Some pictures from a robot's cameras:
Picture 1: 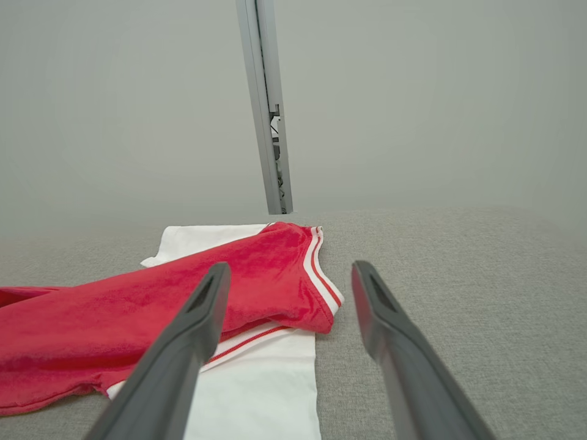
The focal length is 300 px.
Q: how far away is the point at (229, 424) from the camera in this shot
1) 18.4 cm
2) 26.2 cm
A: 1
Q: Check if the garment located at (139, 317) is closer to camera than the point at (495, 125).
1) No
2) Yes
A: 2
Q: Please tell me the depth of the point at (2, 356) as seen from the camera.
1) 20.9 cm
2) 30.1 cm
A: 1
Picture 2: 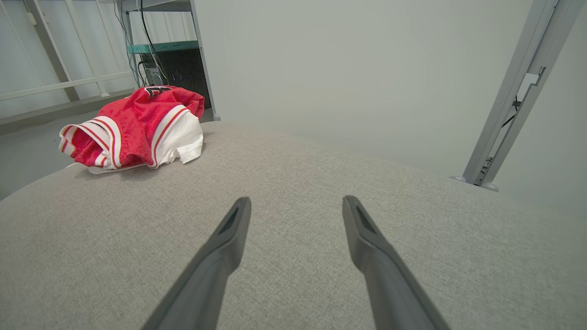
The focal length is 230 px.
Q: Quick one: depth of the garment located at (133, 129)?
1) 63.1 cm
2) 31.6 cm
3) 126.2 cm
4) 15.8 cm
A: 2
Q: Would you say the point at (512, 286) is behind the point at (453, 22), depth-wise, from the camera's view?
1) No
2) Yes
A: 1
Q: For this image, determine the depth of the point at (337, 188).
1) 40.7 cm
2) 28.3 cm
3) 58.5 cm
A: 2
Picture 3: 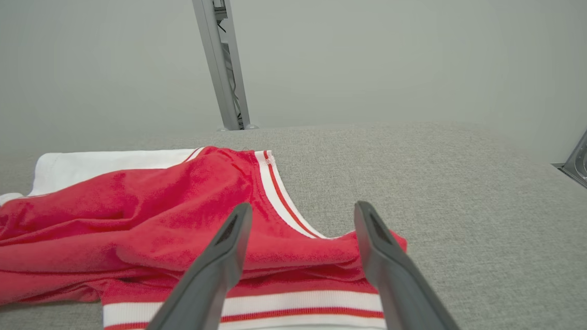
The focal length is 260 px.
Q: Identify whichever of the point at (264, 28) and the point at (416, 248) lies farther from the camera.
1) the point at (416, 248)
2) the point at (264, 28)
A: 2
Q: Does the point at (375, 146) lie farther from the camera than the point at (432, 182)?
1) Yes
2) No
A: 1
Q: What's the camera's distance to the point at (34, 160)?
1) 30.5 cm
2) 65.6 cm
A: 1
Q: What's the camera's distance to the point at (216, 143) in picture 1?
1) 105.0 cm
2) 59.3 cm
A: 2
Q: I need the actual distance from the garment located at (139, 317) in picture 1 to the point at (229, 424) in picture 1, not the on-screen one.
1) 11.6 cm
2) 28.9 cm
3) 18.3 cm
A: 1
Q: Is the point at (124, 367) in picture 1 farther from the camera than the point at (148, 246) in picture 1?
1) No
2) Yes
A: 1
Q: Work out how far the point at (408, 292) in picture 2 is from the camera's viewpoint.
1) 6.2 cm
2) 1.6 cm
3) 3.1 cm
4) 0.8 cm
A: 1
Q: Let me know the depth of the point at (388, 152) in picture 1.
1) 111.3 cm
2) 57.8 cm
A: 2
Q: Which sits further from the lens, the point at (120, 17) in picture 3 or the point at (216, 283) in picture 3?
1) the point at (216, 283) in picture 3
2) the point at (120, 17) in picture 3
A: 2
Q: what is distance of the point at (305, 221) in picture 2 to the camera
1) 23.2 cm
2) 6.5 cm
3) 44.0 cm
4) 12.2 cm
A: 1
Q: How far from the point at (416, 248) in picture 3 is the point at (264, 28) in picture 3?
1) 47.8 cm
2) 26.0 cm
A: 1
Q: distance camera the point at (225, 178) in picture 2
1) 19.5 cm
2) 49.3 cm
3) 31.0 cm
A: 3
